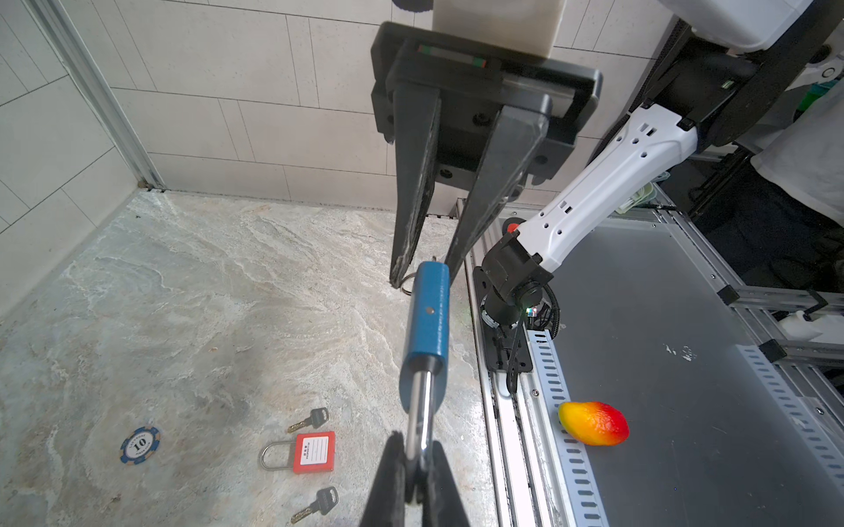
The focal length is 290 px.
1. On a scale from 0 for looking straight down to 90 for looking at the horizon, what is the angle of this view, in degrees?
44°
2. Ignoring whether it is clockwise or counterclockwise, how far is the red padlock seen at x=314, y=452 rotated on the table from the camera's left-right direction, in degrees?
3°
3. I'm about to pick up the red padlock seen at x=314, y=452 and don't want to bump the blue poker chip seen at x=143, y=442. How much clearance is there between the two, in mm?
133 mm
